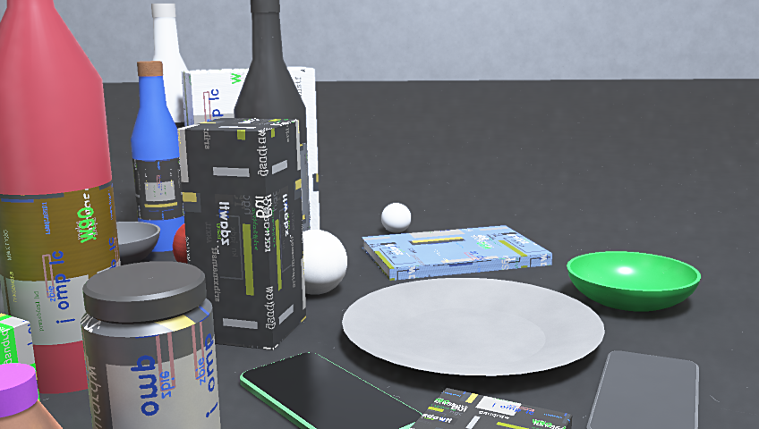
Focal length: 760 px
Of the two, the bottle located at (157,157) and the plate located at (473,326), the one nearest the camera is the plate.
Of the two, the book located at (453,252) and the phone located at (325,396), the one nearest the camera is the phone.
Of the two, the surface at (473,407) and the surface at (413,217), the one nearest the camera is the surface at (473,407).
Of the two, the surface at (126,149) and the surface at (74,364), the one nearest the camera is the surface at (74,364).
